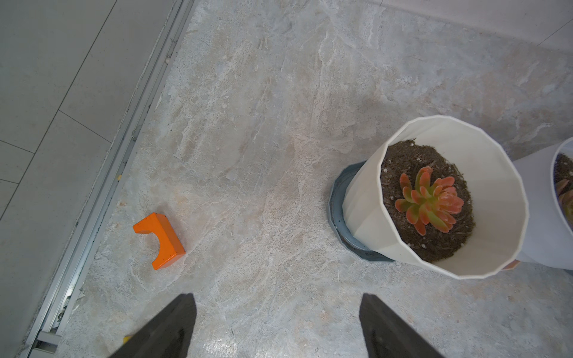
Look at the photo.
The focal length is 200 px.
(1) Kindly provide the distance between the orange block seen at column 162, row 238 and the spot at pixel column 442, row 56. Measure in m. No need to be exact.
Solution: Approx. 0.55 metres
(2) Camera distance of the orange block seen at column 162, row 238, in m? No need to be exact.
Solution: Approx. 0.25 metres
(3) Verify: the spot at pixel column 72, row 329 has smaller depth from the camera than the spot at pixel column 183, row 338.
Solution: No
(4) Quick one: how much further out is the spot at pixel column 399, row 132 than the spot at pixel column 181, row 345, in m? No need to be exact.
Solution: Approx. 0.10 metres
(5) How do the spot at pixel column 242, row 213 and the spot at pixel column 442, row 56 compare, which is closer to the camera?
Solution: The spot at pixel column 242, row 213
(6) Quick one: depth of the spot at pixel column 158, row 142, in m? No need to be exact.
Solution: Approx. 0.30 metres
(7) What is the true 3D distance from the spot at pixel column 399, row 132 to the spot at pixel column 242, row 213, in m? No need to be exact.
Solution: Approx. 0.21 metres
